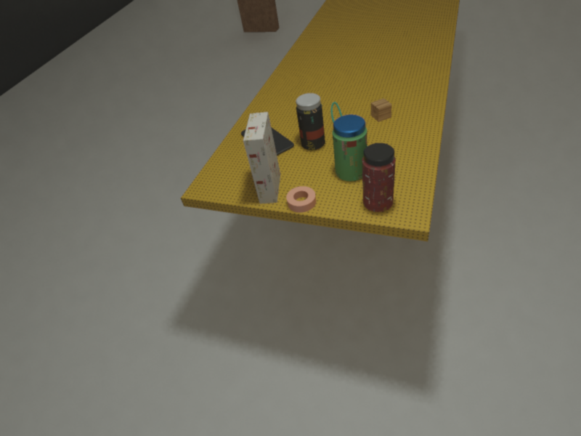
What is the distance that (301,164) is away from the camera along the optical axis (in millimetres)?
946

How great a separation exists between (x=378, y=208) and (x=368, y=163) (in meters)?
0.107

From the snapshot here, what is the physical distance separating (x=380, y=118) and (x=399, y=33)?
1.842ft

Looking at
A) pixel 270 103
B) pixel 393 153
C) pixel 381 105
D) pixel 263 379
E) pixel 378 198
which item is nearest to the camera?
pixel 393 153

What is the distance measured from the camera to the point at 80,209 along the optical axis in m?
2.007

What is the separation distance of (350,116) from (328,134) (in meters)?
0.199

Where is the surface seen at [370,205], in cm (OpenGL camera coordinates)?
(15.8, 2.5, -78.9)

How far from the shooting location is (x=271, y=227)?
5.682ft

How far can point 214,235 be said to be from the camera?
1746 mm

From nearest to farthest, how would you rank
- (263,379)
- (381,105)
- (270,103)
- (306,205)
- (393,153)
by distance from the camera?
(393,153)
(306,205)
(381,105)
(270,103)
(263,379)

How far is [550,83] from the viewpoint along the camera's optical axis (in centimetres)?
221.1

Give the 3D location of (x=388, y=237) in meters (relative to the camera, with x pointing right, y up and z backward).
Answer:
(0.393, -0.080, -1.597)

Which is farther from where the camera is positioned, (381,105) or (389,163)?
(381,105)

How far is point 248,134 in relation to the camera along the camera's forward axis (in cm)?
76.4

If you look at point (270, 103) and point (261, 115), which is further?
point (270, 103)

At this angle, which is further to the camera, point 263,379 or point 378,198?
point 263,379

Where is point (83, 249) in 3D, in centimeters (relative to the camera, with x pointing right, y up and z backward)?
(-93.2, -14.2, -179.8)

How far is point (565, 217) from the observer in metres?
1.545

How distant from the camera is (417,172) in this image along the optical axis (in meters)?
0.869

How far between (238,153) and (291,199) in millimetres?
255

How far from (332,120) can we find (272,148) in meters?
0.282

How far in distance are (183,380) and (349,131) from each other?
3.217 feet

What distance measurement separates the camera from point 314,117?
909mm
